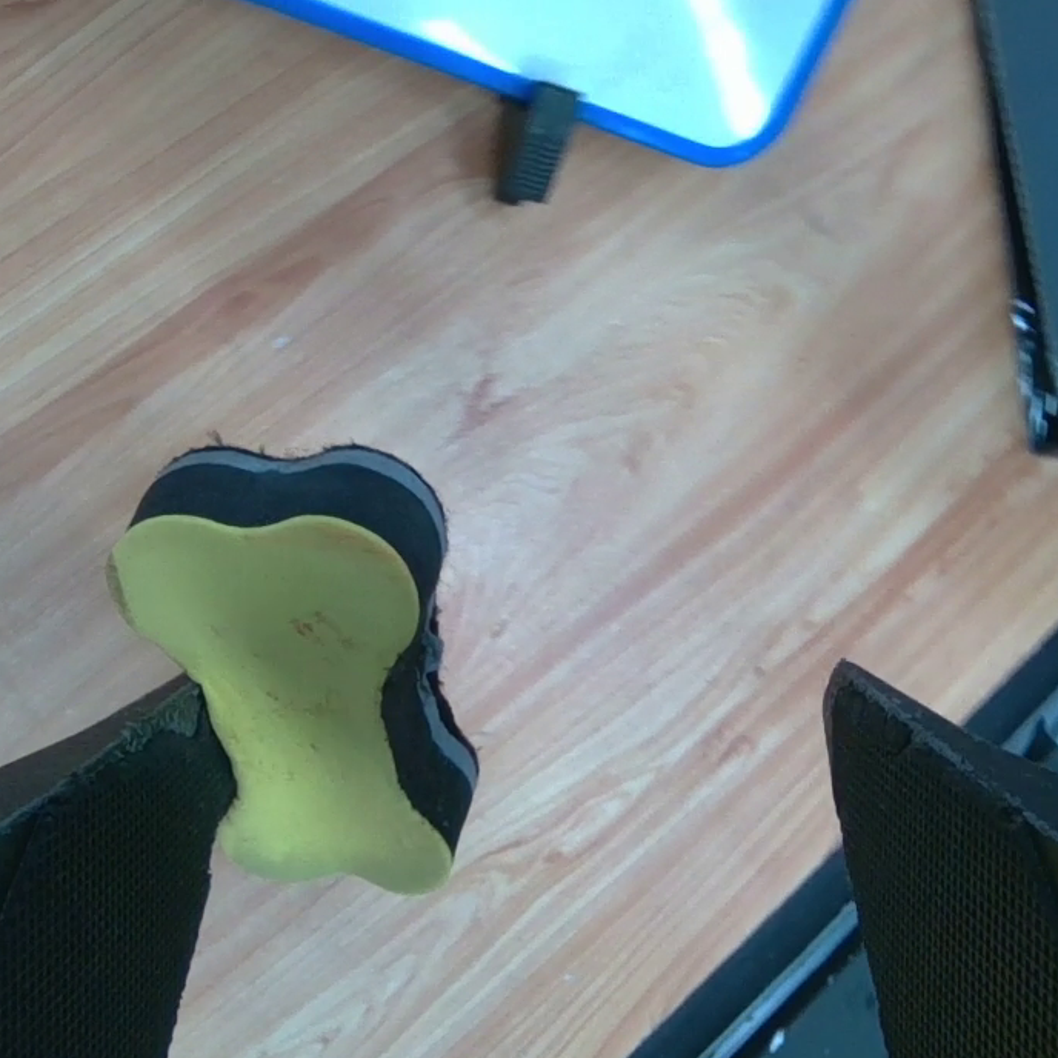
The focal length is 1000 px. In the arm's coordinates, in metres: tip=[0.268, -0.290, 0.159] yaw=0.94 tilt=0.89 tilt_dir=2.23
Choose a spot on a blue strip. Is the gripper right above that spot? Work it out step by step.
Blue strip: pixel (397, 43)
Where the gripper would land: (364, 602)
Gap right in the image ~ 0.004 m
Gap up in the image ~ 0.151 m
Image right, in the arm's axes = (cos(yaw), sin(yaw)) = (cos(0.94), sin(0.94)) = (0.590, 0.808)
Image up, in the arm's axes = (-sin(yaw), cos(yaw)) = (-0.808, 0.590)
Move = gap right * image right + gap up * image up = 0.004 * (0.590, 0.808) + 0.151 * (-0.808, 0.590) = (-0.120, 0.092) m
Goal = tip + move = (0.268, -0.290) + (-0.120, 0.092) = (0.148, -0.198) m
Length of the move = sqrt((-0.120)**2 + 0.092**2) = 0.151 m
Lined up (within 0.02 m)? 0.151 >= 0.02, so no
